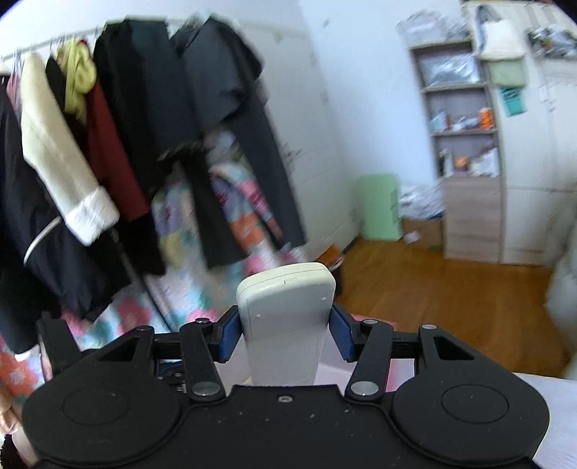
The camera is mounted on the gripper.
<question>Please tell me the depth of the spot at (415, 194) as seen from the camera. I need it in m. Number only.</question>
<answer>1.879</answer>
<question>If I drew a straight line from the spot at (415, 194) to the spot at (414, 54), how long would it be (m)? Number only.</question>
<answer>1.062</answer>
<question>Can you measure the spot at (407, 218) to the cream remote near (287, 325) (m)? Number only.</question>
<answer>2.139</answer>
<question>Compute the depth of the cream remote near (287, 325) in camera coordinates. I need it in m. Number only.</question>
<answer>0.124</answer>
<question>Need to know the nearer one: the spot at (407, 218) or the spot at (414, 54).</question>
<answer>spot at (414, 54)</answer>
